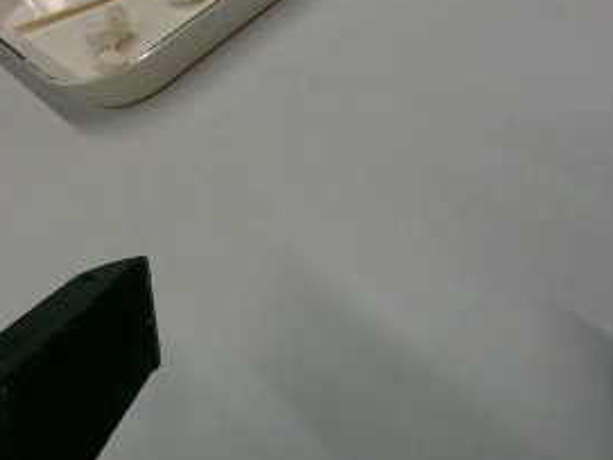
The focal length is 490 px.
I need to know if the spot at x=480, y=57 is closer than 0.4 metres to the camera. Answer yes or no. yes
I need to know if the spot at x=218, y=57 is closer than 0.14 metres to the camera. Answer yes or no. no
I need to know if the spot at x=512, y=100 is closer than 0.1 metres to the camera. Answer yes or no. no
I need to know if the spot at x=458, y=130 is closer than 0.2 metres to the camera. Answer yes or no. yes
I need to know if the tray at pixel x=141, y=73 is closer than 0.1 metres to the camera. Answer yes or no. no
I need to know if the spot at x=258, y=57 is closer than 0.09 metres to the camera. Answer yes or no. no
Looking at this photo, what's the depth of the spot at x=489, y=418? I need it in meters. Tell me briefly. Approximately 0.098 metres.
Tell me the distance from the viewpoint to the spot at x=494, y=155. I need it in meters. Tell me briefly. Depth: 0.137 metres.
